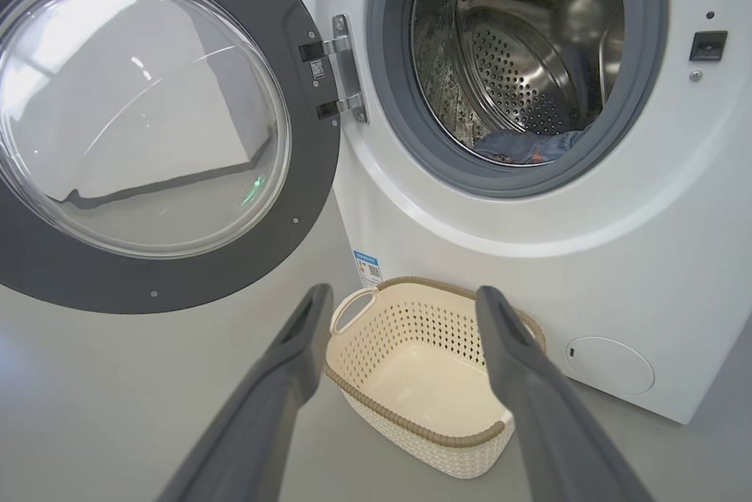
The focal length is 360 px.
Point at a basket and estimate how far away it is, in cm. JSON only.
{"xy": [404, 366], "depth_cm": 59.3}
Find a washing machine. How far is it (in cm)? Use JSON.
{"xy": [532, 99], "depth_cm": 62.9}
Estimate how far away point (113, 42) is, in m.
0.314
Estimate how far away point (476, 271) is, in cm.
50.0
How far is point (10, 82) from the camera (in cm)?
28.7
